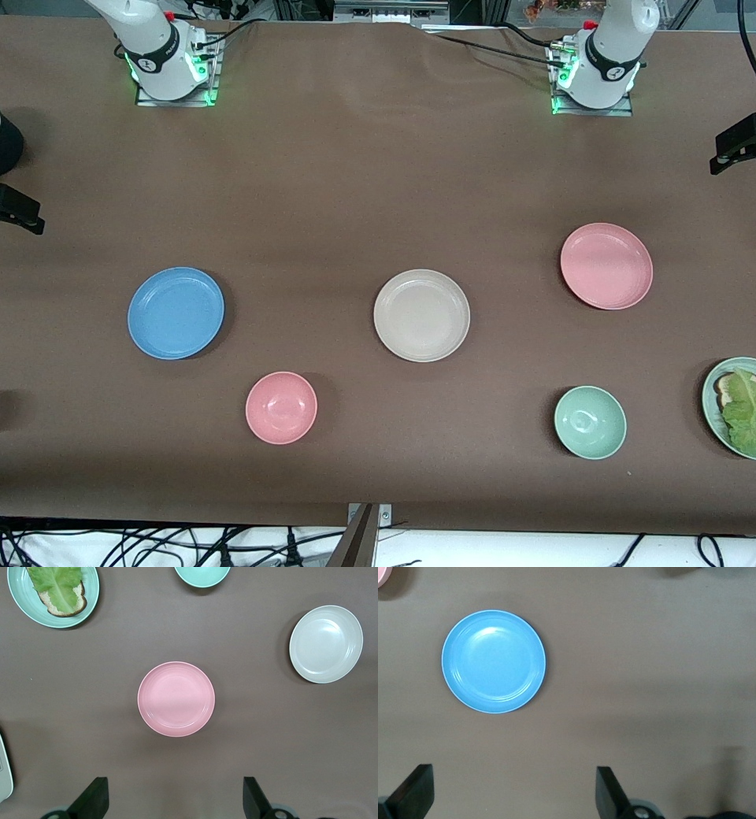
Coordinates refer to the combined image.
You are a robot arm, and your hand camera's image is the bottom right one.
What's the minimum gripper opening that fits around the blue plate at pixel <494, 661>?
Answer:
20.1 cm
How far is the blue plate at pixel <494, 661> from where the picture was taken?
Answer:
54.2 cm
